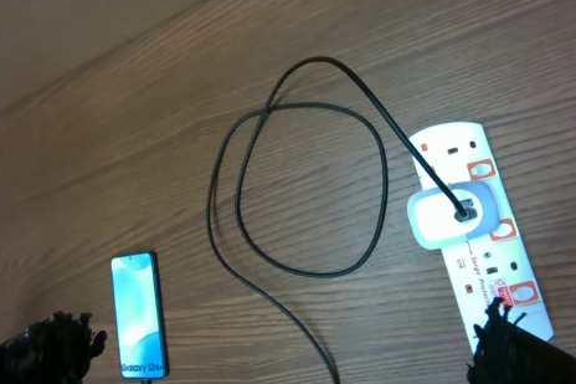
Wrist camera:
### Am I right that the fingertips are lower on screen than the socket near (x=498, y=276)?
yes

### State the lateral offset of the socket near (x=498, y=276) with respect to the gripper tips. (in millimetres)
180 millimetres right

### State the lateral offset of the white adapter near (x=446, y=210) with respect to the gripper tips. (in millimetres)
132 millimetres right

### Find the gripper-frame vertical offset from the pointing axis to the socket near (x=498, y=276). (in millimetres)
138 millimetres down

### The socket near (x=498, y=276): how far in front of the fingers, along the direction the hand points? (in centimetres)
21.0 centimetres

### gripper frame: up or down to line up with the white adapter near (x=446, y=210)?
down

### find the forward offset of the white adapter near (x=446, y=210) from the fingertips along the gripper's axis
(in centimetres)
22.5 centimetres

